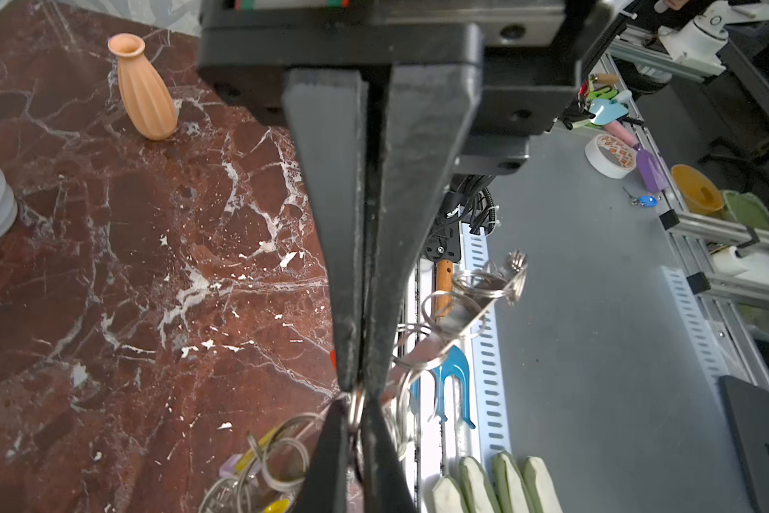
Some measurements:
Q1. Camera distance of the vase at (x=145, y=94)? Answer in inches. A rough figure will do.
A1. 17 in

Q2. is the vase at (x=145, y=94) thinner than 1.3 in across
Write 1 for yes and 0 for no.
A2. 0

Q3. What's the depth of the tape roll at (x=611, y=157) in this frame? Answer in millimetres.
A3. 651 mm

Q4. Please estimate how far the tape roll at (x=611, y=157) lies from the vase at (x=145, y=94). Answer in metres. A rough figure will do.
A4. 0.82 m

